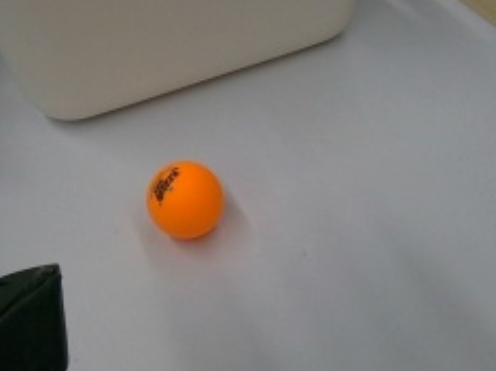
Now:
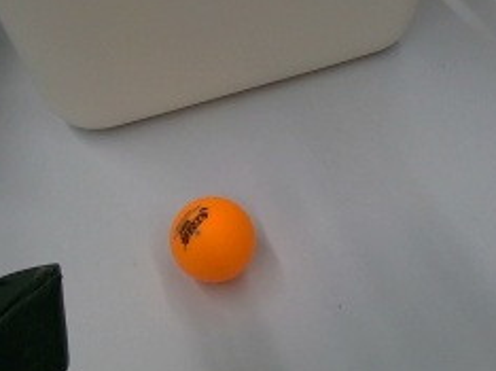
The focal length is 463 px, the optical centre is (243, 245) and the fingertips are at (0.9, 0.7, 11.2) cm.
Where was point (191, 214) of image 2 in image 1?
[164, 174]
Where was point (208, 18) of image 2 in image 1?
[170, 10]
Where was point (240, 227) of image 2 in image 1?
[209, 187]
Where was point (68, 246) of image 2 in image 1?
[54, 224]
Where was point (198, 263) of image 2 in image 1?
[172, 219]
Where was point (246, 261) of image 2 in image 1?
[217, 218]
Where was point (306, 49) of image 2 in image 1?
[260, 39]
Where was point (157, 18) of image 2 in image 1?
[124, 10]
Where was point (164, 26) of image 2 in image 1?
[131, 18]
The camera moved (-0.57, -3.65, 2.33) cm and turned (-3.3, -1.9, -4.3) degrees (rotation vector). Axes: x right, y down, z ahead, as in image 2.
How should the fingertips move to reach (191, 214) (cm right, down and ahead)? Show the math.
In image 1: (164, 174)
Lens distortion: small
Corrected for the turn = (164, 174) rotated by (3.3, 1.9, 4.3) degrees = (186, 142)
Parallax in y = 142 - 214 = -72 px
Pixels from centre = 142 - 245 = -103 px
Depth = (focal length · move down - pixels from centre · move ahead) / parallax = (463 · (-3.65) - (-103) · 2.33) / (-72) = (-1689.95 - (-239.99)) / (-72) = -1449.96 / (-72) = 20.1 cm
Right of the camera = (x - centre x) · depth / focal length = (191 - 243) · 20.1 / 463 = -2.3 cm
Down from the camera = (y - centre y) · depth / focal length = (214 - 245) · 20.1 / 463 = -1.3 cm
Offset = (right, down, depth) - fingertips = (-2.3, -1.3, 20.1) - (0.9, 0.7, 11.2) = (-3.2, -2.0, 8.9) cm
Between the fingers? no
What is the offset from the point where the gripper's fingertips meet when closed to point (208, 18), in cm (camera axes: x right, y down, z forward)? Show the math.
In image 1: (170, 10)
Lens distortion: small
Corrected for the turn = (170, 10) rotated by (3.3, 1.9, 4.3) degrees = (203, -28)
Parallax in y = -28 - 18 = -46 px
Pixels from centre = -28 - 245 = -273 px
Depth = (focal length · move down - pixels from centre · move ahead) / parallax = (463 · (-3.65) - (-273) · 2.33) / (-46) = (-1689.95 - (-636.09)) / (-46) = -1053.86 / (-46) = 22.9 cm
Right of the camera = (x - centre x) · depth / focal length = (208 - 243) · 22.9 / 463 = -1.7 cm
Down from the camera = (y - centre y) · depth / focal length = (18 - 245) · 22.9 / 463 = -11.2 cm
Offset = (right, down, depth) - fingertips = (-1.7, -11.2, 22.9) - (0.9, 0.7, 11.2) = (-2.6, -11.9, 11.7) cm
Between the fingers? no
